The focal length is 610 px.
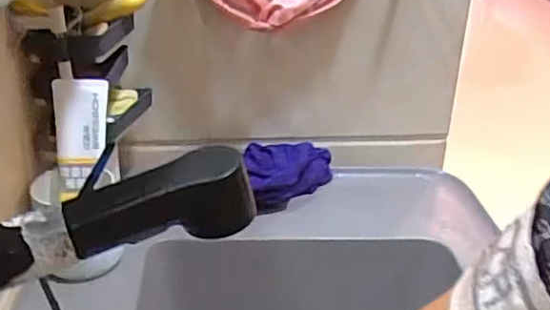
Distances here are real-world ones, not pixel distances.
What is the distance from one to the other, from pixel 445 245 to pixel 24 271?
490 millimetres

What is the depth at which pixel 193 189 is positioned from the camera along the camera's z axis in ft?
1.136

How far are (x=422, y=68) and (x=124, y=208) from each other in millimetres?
549

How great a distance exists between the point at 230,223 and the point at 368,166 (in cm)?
48.3

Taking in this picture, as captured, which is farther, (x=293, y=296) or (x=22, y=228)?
(x=293, y=296)

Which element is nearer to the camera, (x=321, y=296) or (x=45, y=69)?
(x=45, y=69)

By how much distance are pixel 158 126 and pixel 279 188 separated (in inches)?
7.62

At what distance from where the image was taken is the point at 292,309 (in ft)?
2.320

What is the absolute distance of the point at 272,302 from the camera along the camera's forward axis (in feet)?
2.304

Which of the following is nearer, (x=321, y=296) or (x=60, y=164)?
(x=60, y=164)

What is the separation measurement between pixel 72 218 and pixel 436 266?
0.484 metres

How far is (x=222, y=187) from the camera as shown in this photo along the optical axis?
35.1 centimetres

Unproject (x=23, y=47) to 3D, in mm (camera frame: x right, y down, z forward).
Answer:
(-243, -104, 579)

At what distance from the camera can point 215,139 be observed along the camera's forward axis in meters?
0.812

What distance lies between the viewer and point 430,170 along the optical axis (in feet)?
2.696

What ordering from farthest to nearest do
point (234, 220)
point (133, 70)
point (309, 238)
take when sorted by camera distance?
point (133, 70)
point (309, 238)
point (234, 220)

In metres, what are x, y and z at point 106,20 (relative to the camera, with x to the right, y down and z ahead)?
(-0.186, -0.148, 0.666)

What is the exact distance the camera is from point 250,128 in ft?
2.656

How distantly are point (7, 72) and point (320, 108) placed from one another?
0.390m

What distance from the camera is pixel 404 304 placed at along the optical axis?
2.340 feet

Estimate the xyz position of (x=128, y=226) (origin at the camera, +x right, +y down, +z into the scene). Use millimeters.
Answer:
(-83, 40, 342)

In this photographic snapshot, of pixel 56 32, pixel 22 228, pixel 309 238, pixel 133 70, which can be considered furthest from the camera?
pixel 133 70

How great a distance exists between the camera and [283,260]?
2.261 feet
